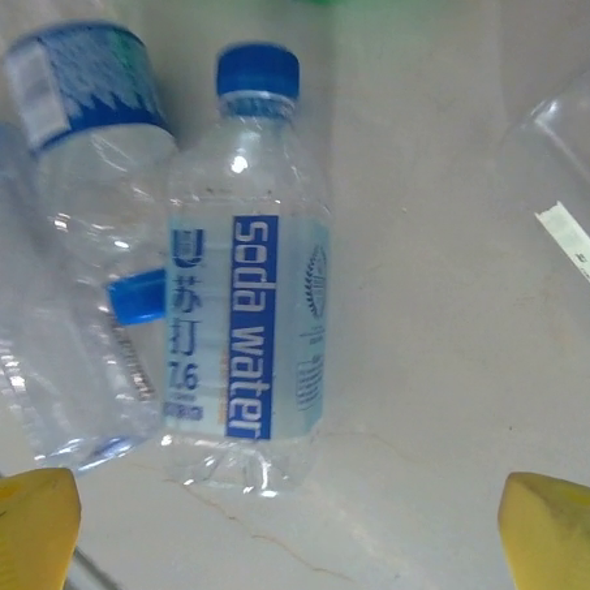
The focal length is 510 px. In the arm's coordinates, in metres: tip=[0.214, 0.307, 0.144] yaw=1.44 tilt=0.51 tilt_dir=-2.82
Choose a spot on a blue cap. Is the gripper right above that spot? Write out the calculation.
Blue cap: pixel (248, 65)
Spot straight below the gripper: (362, 389)
Error right in the image: about -0.039 m
Error up in the image: about 0.124 m
Image right, in the arm's axes = (cos(yaw), sin(yaw)) = (cos(1.44), sin(1.44)) = (0.130, 0.991)
Image up, in the arm's axes = (-sin(yaw), cos(yaw)) = (-0.991, 0.130)
Move = error right * image right + error up * image up = -0.039 * (0.130, 0.991) + 0.124 * (-0.991, 0.130) = (-0.128, -0.023) m
Goal = tip + move = (0.214, 0.307) + (-0.128, -0.023) = (0.086, 0.284) m
Length of the move = sqrt((-0.128)^2 + (-0.023)^2) = 0.130 m
Lined up (within 0.02 m)? 0.130 >= 0.02, so no
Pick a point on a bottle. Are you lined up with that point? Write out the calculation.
Bottle: pixel (250, 215)
Spot straight below the gripper: (362, 389)
Error right in the image: about -0.032 m
Error up in the image: about 0.065 m
Image right, in the arm's axes = (cos(yaw), sin(yaw)) = (cos(1.44), sin(1.44)) = (0.130, 0.991)
Image up, in the arm's axes = (-sin(yaw), cos(yaw)) = (-0.991, 0.130)
Move = error right * image right + error up * image up = -0.032 * (0.130, 0.991) + 0.065 * (-0.991, 0.130) = (-0.069, -0.023) m
Goal = tip + move = (0.214, 0.307) + (-0.069, -0.023) = (0.145, 0.284) m
Length of the move = sqrt((-0.069)^2 + (-0.023)^2) = 0.073 m
Lined up (within 0.02 m)? 0.073 >= 0.02, so no
